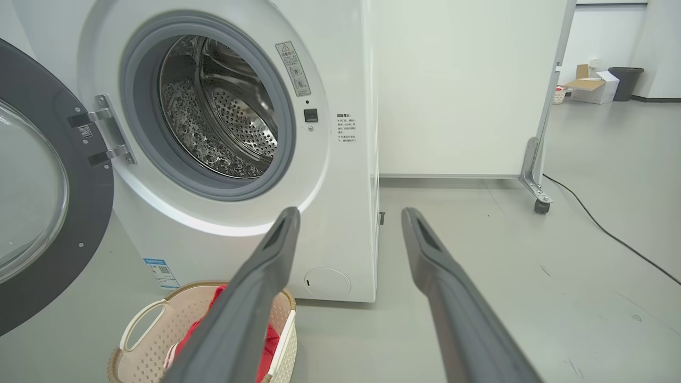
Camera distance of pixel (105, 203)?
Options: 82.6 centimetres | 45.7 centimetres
45.7 centimetres
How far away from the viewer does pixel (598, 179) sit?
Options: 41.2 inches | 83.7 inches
41.2 inches
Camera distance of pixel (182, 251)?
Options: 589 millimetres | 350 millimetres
589 millimetres
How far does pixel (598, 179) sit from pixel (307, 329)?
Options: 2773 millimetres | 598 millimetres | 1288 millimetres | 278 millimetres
1288 millimetres
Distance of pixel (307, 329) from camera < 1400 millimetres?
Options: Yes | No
Yes
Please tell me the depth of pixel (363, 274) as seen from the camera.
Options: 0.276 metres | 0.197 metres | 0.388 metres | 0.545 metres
0.545 metres
